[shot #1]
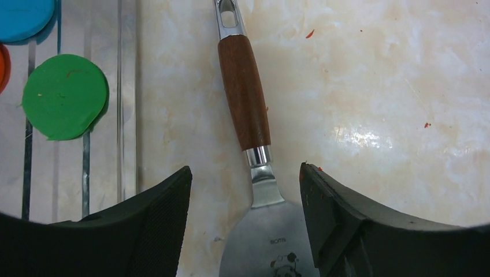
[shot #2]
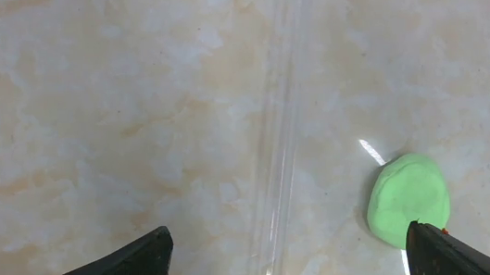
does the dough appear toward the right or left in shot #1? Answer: left
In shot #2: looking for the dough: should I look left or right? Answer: right
